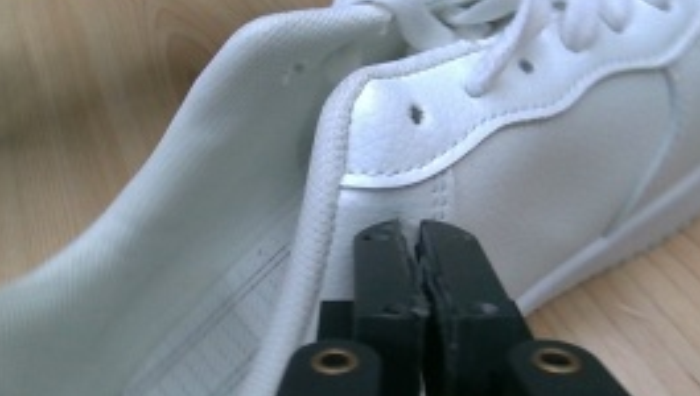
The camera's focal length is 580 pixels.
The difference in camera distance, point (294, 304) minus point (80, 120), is -17.0 centimetres.
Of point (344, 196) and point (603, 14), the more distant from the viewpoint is point (603, 14).
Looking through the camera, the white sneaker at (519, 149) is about 13.7 centimetres away.
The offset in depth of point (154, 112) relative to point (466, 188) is 15.6 centimetres.
